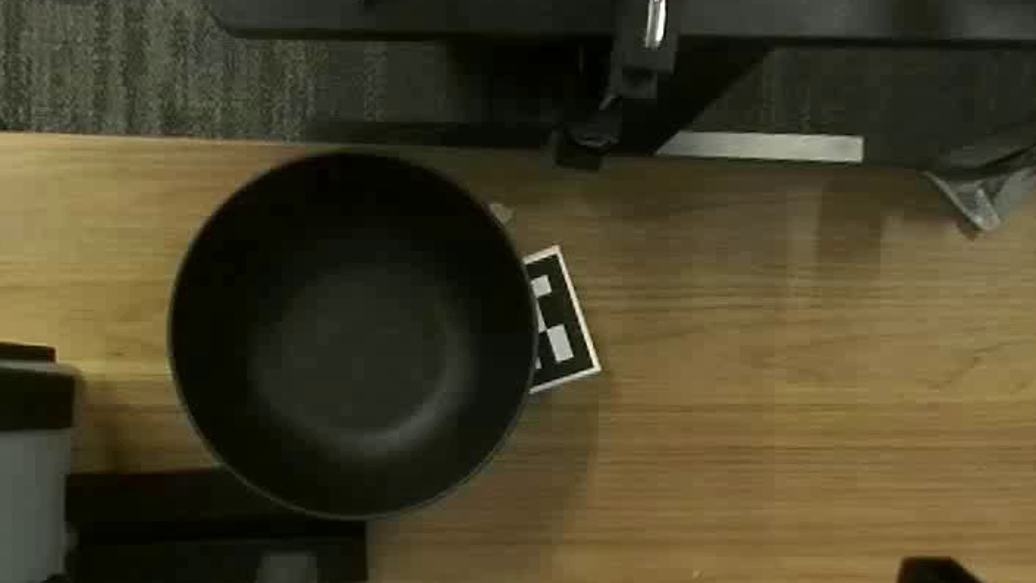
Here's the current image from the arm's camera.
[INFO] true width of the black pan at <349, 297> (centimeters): 17
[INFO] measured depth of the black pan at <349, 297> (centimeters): 56
